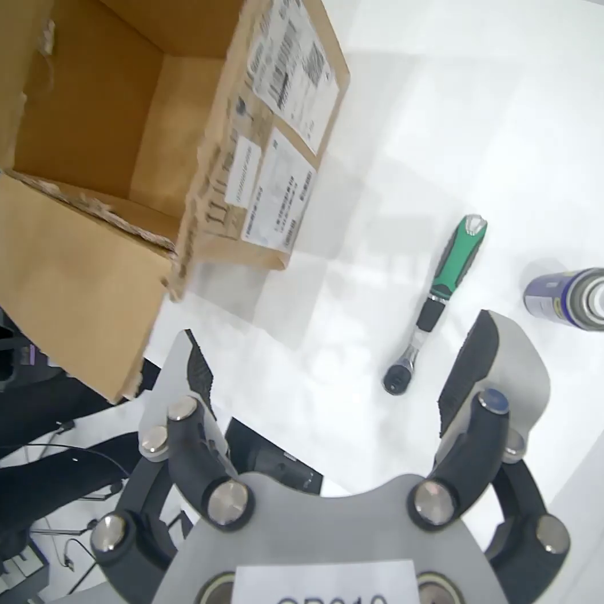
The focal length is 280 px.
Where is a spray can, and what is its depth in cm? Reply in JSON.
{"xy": [580, 300], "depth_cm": 17.6}
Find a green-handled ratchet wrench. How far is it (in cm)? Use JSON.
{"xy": [444, 297], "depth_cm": 27.6}
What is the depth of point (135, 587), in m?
0.056
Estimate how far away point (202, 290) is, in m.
0.394
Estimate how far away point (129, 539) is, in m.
0.061
